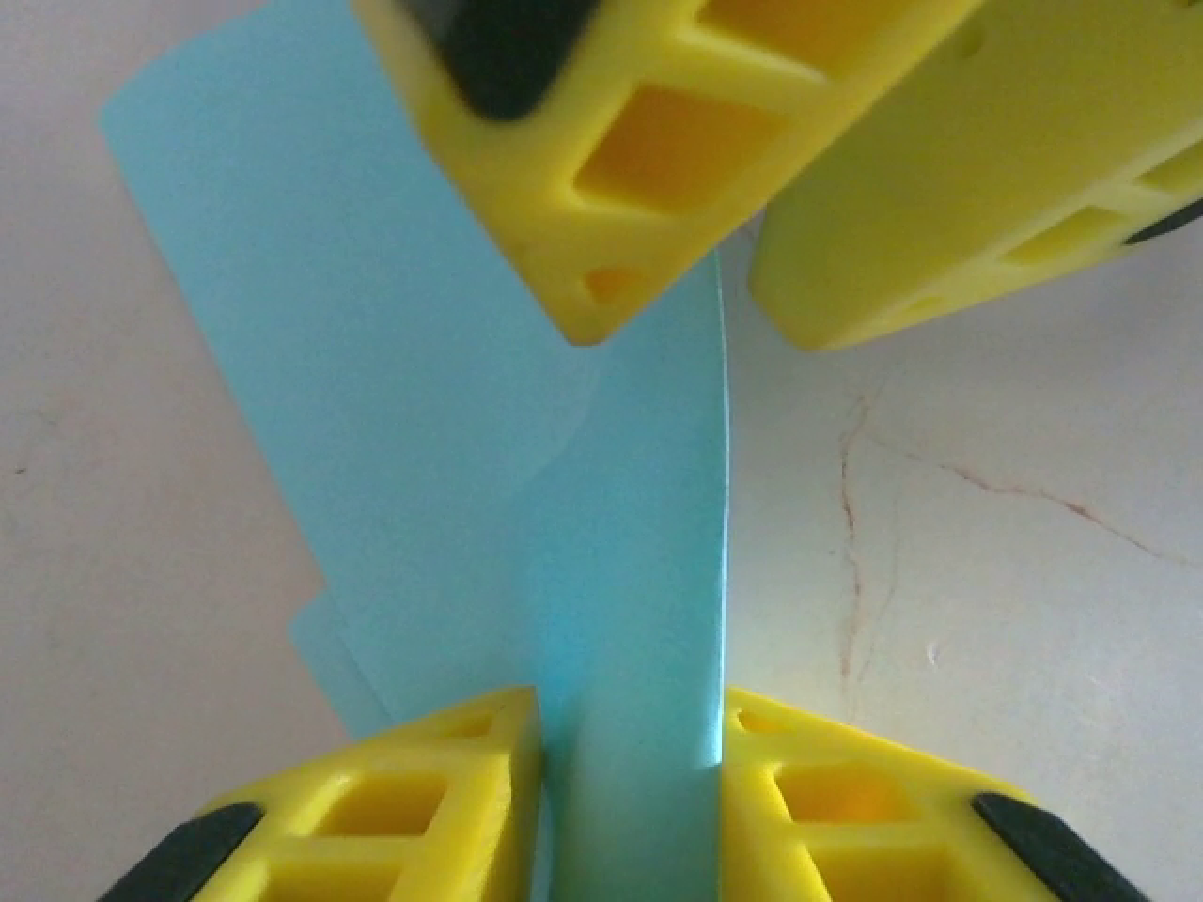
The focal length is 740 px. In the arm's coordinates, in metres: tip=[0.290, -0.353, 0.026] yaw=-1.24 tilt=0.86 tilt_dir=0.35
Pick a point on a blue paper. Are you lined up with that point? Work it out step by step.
Blue paper: pixel (508, 493)
Where the gripper would land if it went straight down: (614, 725)
Gap right in the image ≈ -0.016 m
Gap up in the image ≈ 0.034 m
Image right, in the arm's axes = (cos(yaw), sin(yaw)) = (cos(-1.24), sin(-1.24)) = (0.325, -0.946)
Image up, in the arm's axes = (-sin(yaw), cos(yaw)) = (0.946, 0.325)
Move = gap right × image right + gap up × image up = -0.016 × (0.325, -0.946) + 0.034 × (0.946, 0.325) = (0.027, 0.026) m
Goal = tip + move = (0.290, -0.353) + (0.027, 0.026) = (0.317, -0.327) m
Distance to move = √(0.027² + 0.026²) = 0.037 m
Lined up (within 0.02 m)? 0.037 ≥ 0.02, so no
